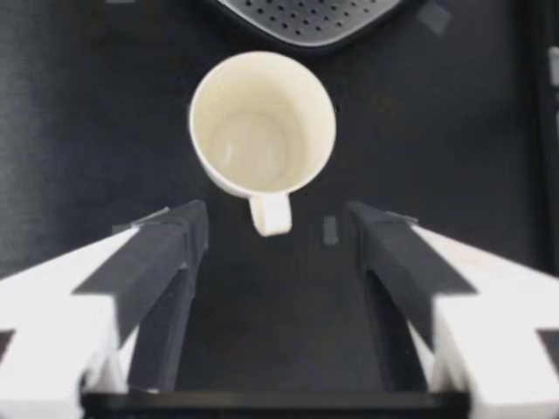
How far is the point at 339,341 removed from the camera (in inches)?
15.12

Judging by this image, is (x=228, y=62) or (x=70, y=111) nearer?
(x=228, y=62)

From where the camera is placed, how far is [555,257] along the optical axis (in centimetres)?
40.7

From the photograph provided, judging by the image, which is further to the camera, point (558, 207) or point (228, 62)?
point (558, 207)

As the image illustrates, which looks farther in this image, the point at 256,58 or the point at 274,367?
the point at 274,367

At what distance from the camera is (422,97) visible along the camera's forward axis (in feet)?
1.34

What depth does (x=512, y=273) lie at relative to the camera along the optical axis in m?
0.08

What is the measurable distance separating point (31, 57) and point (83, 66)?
0.03m

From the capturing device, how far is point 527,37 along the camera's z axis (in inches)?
16.71

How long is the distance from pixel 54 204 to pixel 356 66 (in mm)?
229

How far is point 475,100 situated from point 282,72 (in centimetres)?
17.1

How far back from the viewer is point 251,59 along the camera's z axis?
310mm

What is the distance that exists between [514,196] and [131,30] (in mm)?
299

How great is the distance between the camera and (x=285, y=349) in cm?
37.8

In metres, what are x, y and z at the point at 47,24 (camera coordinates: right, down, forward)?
(-0.151, -0.128, 0.367)

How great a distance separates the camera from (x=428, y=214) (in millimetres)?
401

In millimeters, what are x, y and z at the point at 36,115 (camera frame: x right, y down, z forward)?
(-157, -67, 362)

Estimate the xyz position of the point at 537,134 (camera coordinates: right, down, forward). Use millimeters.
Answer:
(197, -62, 419)

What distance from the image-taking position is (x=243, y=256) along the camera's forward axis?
37.8cm

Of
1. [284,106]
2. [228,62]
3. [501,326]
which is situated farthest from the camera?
[284,106]

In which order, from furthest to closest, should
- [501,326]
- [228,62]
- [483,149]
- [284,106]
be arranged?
[483,149] > [284,106] > [228,62] > [501,326]

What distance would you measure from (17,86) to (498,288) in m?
0.36

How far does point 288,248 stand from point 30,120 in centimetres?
19.0
